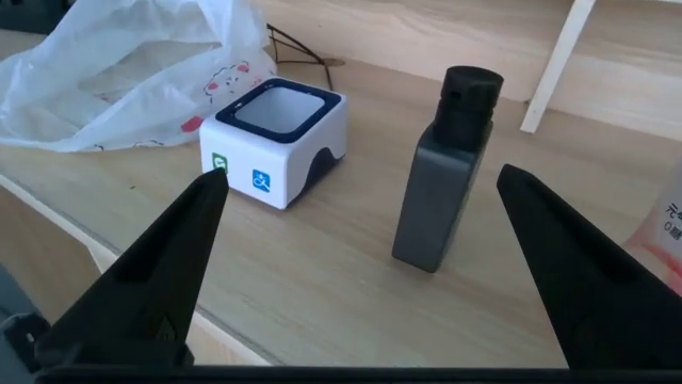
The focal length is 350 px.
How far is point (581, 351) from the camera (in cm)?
8.2
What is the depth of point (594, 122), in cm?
47.1
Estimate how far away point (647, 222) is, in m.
0.183
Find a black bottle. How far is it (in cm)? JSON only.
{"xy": [449, 154], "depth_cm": 20.1}
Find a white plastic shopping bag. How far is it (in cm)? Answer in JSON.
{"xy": [143, 63], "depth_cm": 53.4}
